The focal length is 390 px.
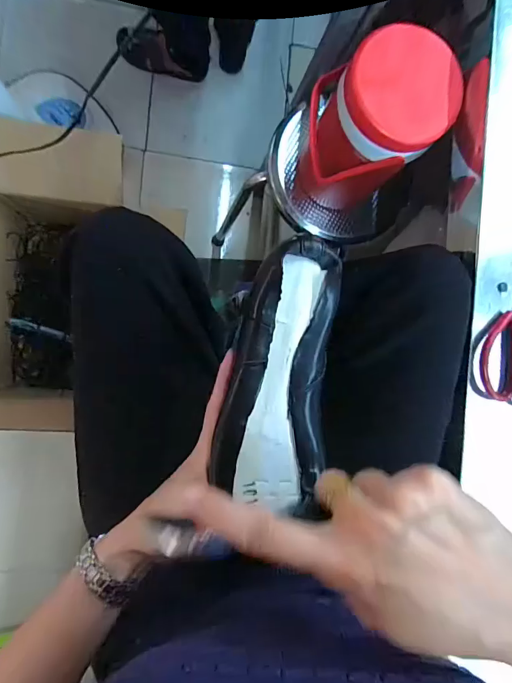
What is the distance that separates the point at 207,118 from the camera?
1135mm

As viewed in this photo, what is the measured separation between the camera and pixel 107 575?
27.2 cm

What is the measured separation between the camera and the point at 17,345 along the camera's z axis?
1.037 meters

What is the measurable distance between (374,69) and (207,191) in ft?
2.459

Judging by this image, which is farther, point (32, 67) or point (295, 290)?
point (32, 67)

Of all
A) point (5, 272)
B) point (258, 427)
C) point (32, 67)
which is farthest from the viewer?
point (32, 67)

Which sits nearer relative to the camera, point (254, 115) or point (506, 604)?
point (506, 604)

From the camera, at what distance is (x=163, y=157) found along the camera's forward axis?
3.680 feet

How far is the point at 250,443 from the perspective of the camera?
271 millimetres

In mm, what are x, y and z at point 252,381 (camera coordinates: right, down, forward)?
(-2, 28, 275)

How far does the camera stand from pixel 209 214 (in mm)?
1150

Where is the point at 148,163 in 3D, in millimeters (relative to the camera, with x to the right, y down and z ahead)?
(-306, -507, 1115)

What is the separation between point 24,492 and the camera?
123.6 cm

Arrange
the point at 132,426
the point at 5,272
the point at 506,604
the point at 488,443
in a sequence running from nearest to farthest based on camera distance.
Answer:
1. the point at 506,604
2. the point at 132,426
3. the point at 488,443
4. the point at 5,272

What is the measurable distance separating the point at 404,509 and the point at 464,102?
504 mm

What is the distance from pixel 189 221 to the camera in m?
1.159

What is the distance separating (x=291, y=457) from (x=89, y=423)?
241 mm

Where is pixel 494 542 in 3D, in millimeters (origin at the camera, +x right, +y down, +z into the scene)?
(104, 88, 171)

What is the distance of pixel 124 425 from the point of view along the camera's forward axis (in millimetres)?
422

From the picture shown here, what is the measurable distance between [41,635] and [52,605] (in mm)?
17

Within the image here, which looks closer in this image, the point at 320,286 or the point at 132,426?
the point at 320,286

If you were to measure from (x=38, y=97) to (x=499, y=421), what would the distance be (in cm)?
135.0

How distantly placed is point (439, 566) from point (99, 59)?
135.2 centimetres
